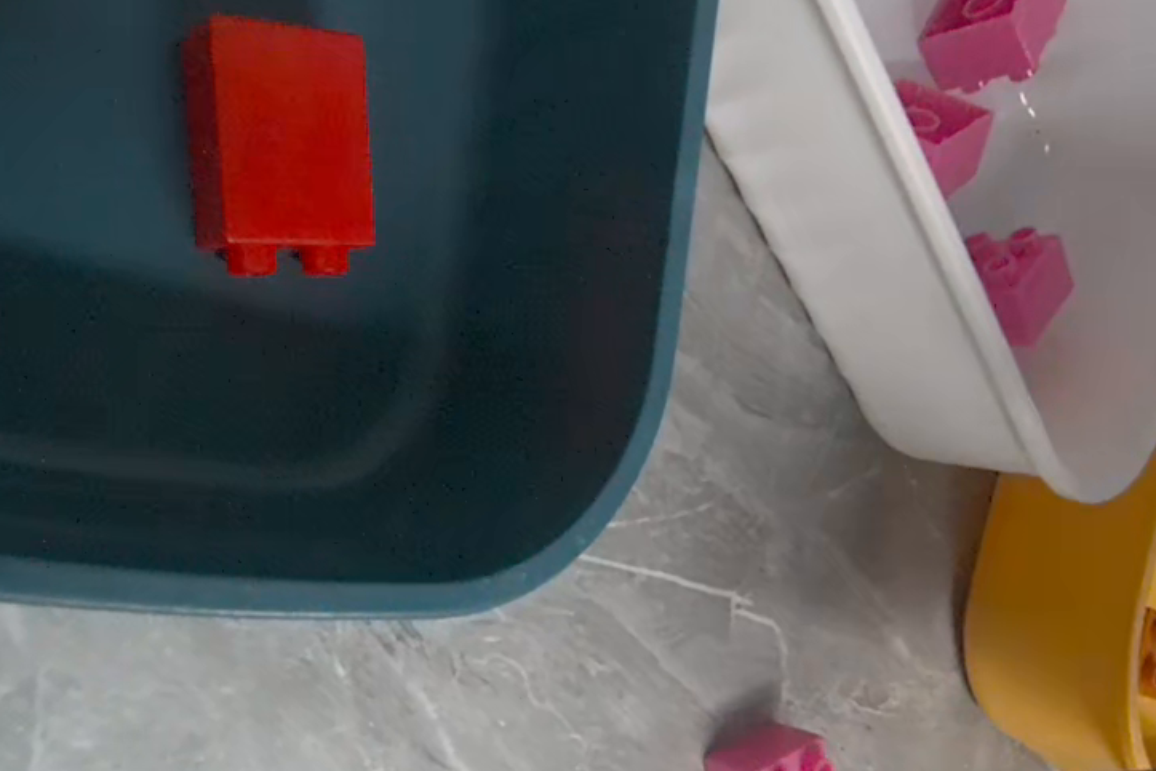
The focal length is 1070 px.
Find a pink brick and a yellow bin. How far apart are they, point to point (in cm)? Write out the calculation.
Pink brick: pixel (1000, 13), depth ≈ 32.9 cm
Yellow bin: pixel (1073, 565), depth ≈ 34.9 cm
Offset across the image ≈ 16.3 cm
Depth offset = 34.9 − 32.9 = 2.0 cm
Total distance = √(offset across the image² + depth offset²) = √(16.3² + 2.0²) = 16.4 cm
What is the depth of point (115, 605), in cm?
13.9
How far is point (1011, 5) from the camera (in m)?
0.330
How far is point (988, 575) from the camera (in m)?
0.375
